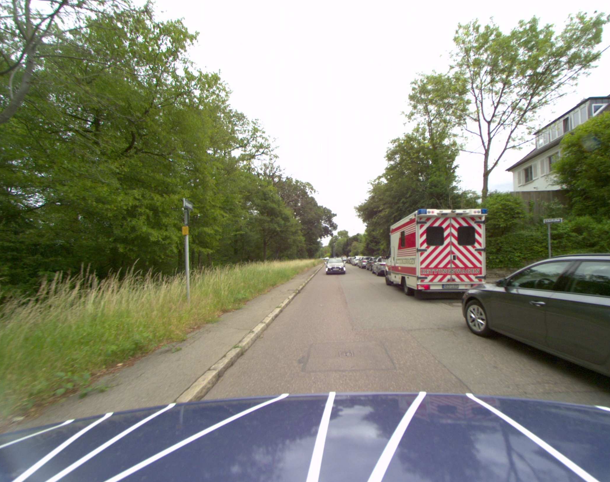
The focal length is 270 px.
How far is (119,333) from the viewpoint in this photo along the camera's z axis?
467 centimetres

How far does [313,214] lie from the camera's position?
214 ft

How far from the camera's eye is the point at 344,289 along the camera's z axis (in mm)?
13295

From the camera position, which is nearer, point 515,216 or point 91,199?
point 91,199

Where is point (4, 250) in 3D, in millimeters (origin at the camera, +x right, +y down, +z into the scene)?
(-7701, 274, 7825)

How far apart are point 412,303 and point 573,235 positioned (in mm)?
9833

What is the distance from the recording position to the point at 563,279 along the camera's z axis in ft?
9.88

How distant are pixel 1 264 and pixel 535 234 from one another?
20.2m

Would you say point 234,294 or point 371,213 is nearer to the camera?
point 234,294

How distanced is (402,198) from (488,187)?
9280 mm

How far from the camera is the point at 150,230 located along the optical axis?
1020 cm

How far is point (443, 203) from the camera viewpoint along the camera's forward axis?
1750 cm

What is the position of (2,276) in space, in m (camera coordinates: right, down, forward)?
(-7.83, 0.96, 7.85)

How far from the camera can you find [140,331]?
14.8ft

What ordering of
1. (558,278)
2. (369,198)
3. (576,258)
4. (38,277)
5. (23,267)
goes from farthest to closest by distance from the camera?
(369,198) > (576,258) > (38,277) > (23,267) > (558,278)

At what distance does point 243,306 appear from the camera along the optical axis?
8976mm

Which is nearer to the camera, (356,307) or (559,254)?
(356,307)

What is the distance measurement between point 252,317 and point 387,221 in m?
19.2

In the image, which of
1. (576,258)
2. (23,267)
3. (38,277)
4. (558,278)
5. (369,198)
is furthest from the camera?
(369,198)

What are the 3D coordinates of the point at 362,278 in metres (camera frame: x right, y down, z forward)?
(4.12, 2.66, 18.40)

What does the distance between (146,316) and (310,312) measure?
4175 mm

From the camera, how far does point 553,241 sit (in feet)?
39.1

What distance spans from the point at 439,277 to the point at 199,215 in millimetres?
11015
